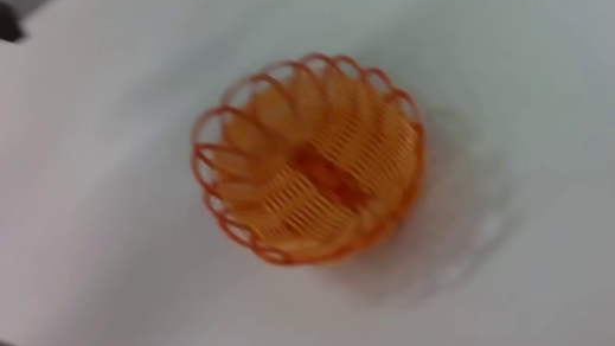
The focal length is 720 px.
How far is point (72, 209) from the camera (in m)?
0.543
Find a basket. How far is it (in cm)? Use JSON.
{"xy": [309, 154], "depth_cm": 46.4}
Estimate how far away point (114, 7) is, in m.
0.736
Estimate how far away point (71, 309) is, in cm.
47.3
